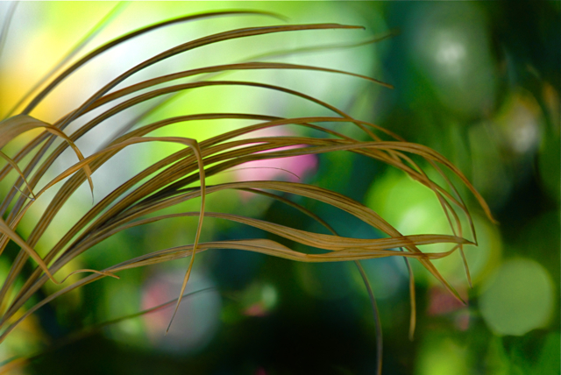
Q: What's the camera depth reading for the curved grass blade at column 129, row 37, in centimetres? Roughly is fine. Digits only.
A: 22
